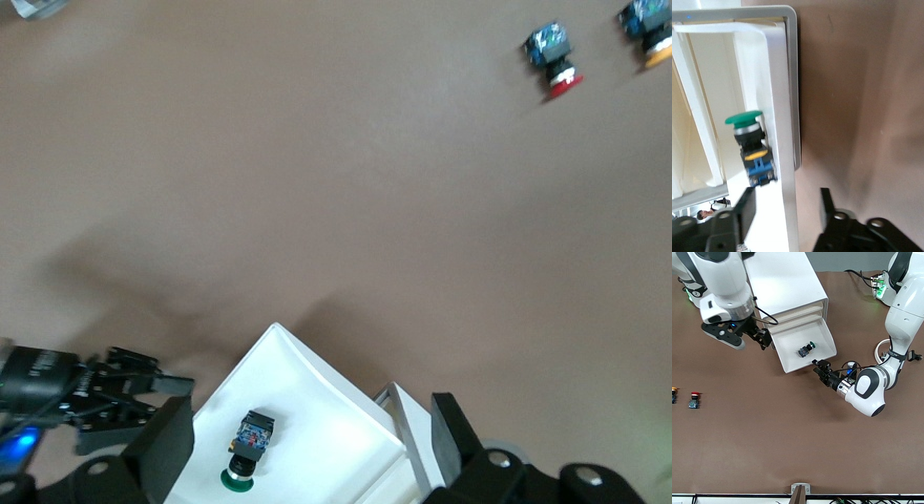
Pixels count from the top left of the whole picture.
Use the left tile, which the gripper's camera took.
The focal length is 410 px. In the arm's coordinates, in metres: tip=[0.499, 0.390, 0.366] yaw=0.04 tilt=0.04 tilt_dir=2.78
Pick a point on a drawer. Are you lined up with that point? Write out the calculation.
Drawer: pixel (315, 420)
Spot straight below the gripper: (338, 271)
Offset right in the picture ≈ -0.026 m
Offset up in the picture ≈ -0.162 m
Picture right, in the arm's axes = (cos(yaw), sin(yaw)) = (cos(0.04), sin(0.04)) = (0.999, 0.040)
Picture up, in the arm's axes = (-sin(yaw), cos(yaw)) = (-0.040, 0.999)
Move = offset right * picture right + offset up * picture up = -0.026 * (0.999, 0.040) + (-0.162) * (-0.040, 0.999) = (-0.019, -0.163) m
Target = tip + move = (0.499, 0.390) + (-0.019, -0.163) = (0.480, 0.227) m
Distance to move = sqrt((-0.019)^2 + (-0.163)^2) = 0.164 m
Lined up (within 0.02 m)? 0.164 >= 0.02, so no
